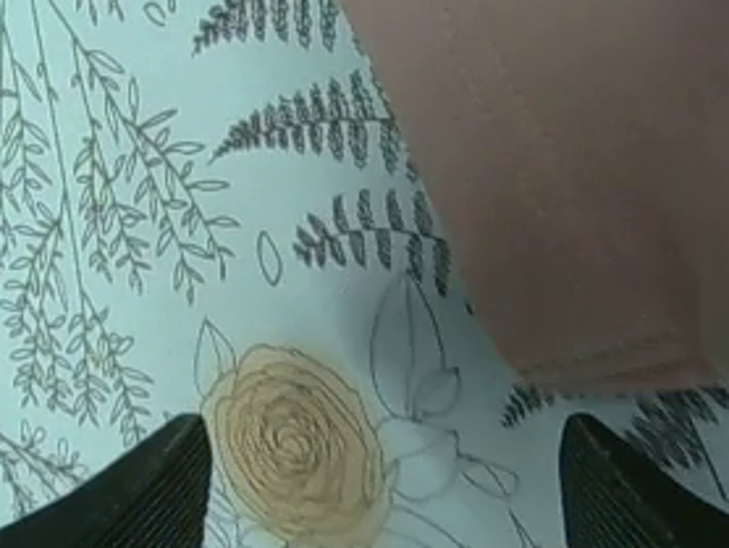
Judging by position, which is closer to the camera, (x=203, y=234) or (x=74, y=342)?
(x=203, y=234)

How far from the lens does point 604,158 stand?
13.7 cm

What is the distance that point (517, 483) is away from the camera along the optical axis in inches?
6.39

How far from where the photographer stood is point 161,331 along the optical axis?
19.8 cm

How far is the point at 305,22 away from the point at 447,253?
42 mm

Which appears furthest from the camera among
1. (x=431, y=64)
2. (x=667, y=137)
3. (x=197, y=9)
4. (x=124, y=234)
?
(x=124, y=234)

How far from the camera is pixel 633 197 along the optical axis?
0.136 m

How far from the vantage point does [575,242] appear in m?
0.143

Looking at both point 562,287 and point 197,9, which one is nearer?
point 562,287

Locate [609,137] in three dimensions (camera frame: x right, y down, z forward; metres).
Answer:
(0.033, -0.018, 0.136)

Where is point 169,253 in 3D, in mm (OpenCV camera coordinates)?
(-36, -4, 192)

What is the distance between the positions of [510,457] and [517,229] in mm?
38

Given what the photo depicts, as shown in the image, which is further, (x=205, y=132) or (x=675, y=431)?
(x=205, y=132)

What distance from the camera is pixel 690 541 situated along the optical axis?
0.095 m

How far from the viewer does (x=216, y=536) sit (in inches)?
8.06

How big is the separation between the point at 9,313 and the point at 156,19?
79 mm

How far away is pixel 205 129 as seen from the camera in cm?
17.9

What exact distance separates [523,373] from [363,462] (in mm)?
38

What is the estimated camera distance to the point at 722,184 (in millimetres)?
126

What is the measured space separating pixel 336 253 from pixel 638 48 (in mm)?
61

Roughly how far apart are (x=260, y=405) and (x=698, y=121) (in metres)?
0.097

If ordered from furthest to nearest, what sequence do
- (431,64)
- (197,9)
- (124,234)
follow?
1. (124,234)
2. (197,9)
3. (431,64)

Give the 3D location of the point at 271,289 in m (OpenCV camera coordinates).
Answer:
(-0.016, 0.003, 0.180)
